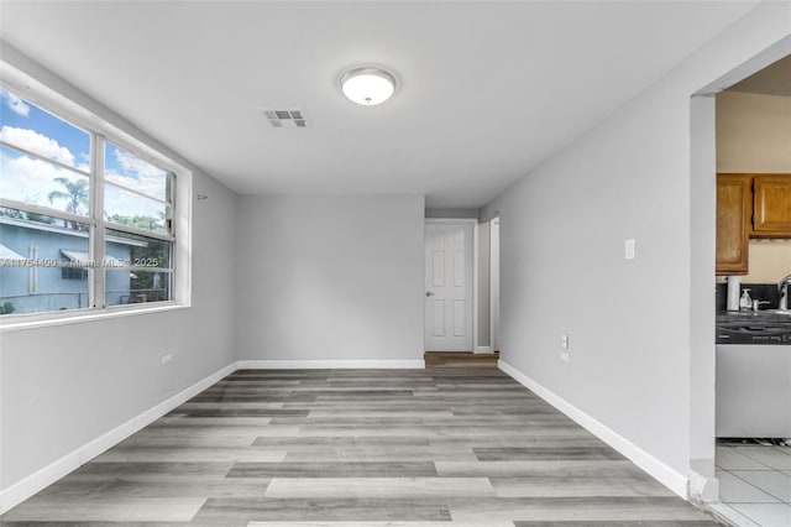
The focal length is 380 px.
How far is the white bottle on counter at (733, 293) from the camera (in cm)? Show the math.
Edges: (734, 275), (732, 311)
Actual size: about 29.4 cm
Size in pixels = sqrt((734 - 732)^2 + (311 - 275)^2) = 36 px
Distance = focal length * actual size / size in pixels = 380 * 29.4 / 36 = 310.3 cm
